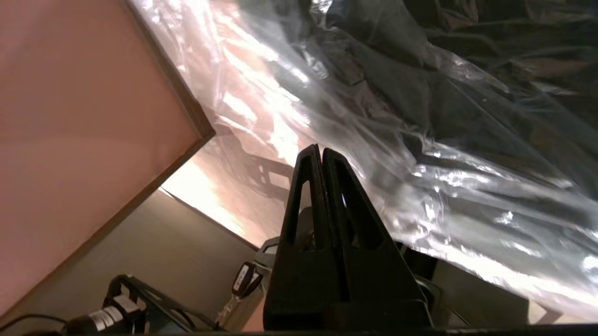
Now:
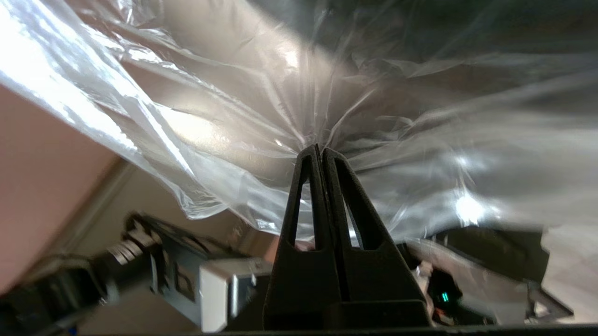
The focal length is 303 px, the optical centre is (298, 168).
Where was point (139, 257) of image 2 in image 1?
[118, 323]
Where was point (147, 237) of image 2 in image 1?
[132, 304]
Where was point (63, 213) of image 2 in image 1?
[46, 267]
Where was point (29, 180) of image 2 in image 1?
[23, 229]
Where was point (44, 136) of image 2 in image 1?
[52, 188]
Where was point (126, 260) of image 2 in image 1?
[105, 326]
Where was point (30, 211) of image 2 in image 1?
[12, 262]
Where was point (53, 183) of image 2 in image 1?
[45, 235]
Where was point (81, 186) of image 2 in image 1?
[72, 241]
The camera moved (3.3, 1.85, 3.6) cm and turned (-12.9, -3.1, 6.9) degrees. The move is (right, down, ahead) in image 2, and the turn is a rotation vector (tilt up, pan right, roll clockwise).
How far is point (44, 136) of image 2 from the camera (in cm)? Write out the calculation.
Same point in image 1: (52, 188)
Lens distortion: small
Corrected for the turn = (52, 188) rotated by (12.9, 3.1, -6.9) degrees = (78, 148)
Parallax in x = 78 - 44 = 34 px
Pixels from centre = 78 - 298 = -220 px
Depth = (focal length * move right - pixels from centre * move ahead) / parallax = (303 * 3.3 - (-220) * 3.6) / 34 = (999.9 - (-792)) / 34 = 1791.9 / 34 = 52.7 cm
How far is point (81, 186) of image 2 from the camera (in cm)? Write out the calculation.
Same point in image 1: (72, 241)
Lens distortion: small
Corrected for the turn = (72, 241) rotated by (12.9, 3.1, -6.9) degrees = (110, 194)
Parallax in x = 110 - 81 = 29 px
Pixels from centre = 110 - 298 = -188 px
Depth = (focal length * move right - pixels from centre * move ahead) / parallax = (303 * 3.3 - (-188) * 3.6) / 29 = (999.9 - (-676.8)) / 29 = 1676.7 / 29 = 57.8 cm
